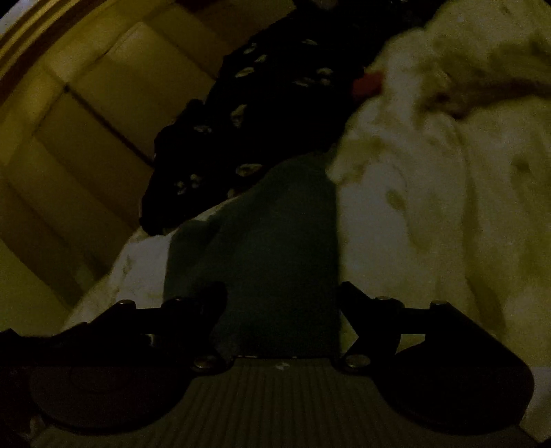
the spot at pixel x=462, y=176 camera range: 15.8 centimetres
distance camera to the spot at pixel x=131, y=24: 122.3 centimetres
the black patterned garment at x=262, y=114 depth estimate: 43.4 centimetres
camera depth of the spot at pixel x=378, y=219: 19.3 centimetres
